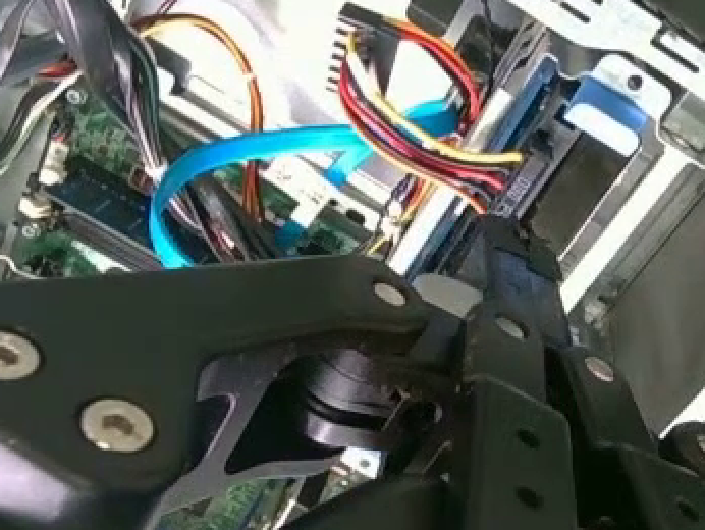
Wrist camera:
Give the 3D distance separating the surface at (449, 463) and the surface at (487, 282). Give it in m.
I'd say 0.056 m.
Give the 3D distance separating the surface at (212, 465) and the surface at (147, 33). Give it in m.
I'd say 0.254 m.
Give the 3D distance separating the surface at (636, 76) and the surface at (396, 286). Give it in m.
I'd say 0.084 m.
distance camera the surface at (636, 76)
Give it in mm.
167 mm from the camera.
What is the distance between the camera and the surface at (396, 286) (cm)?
Maybe 11.8 cm.
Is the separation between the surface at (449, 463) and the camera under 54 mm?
No.
